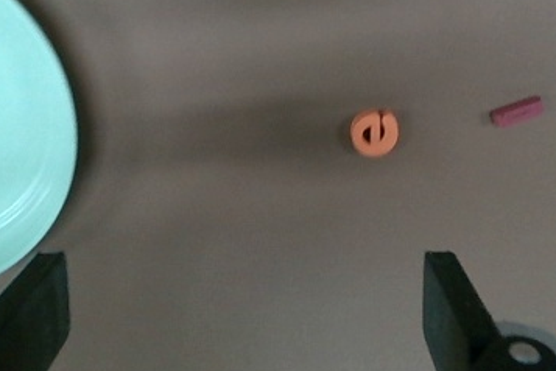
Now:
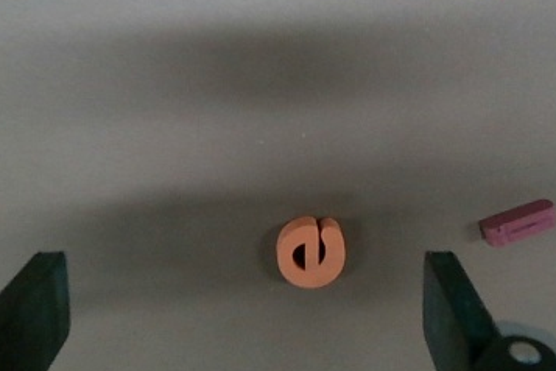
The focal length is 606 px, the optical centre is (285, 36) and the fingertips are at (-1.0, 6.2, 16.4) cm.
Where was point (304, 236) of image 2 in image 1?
[370, 121]
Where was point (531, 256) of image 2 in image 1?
[525, 135]
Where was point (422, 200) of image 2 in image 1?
[450, 96]
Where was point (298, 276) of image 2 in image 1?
[365, 148]
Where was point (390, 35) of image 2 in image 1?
out of view
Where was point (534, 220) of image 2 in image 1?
[528, 109]
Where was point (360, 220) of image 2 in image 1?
[408, 110]
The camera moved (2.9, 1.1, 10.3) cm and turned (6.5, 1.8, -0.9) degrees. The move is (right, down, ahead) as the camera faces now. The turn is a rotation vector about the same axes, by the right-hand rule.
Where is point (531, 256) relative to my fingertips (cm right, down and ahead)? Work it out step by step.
Same point in image 1: (525, 135)
Lens distortion: small
Corrected for the turn = (525, 135) rotated by (-6.5, -1.8, 0.9) degrees = (507, 209)
Parallax in y = 209 - 256 = -47 px
Pixels from centre = 209 - 36 = 173 px
Depth = (focal length * move down - pixels from centre * move ahead) / parallax = (606 * 1.1 - 173 * 10.3) / (-47) = (666.6 - 1781.9) / (-47) = -1115.3 / (-47) = 23.7 cm
Right of the camera ~ 9.7 cm
Down from the camera ~ 8.7 cm
Offset = (right, down, depth) - fingertips = (9.7, 8.7, 23.7) - (-1.0, 6.2, 16.4) = (10.7, 2.5, 7.3) cm
Between the fingers? no
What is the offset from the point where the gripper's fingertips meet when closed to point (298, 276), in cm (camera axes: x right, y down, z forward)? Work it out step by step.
Same point in image 1: (365, 148)
Lens distortion: small
Corrected for the turn = (365, 148) rotated by (-6.5, -1.8, 0.9) degrees = (345, 222)
Parallax in y = 222 - 276 = -54 px
Pixels from centre = 222 - 36 = 186 px
Depth = (focal length * move down - pixels from centre * move ahead) / parallax = (606 * 1.1 - 186 * 10.3) / (-54) = (666.6 - 1915.8) / (-54) = -1249.2 / (-54) = 23.1 cm
Right of the camera = (x - centre x) * depth / focal length = (298 - 285) * 23.1 / 606 = 0.5 cm
Down from the camera = (y - centre y) * depth / focal length = (276 - 36) * 23.1 / 606 = 9.1 cm
Offset = (right, down, depth) - fingertips = (0.5, 9.1, 23.1) - (-1.0, 6.2, 16.4) = (1.5, 2.9, 6.7) cm
Between the fingers? no
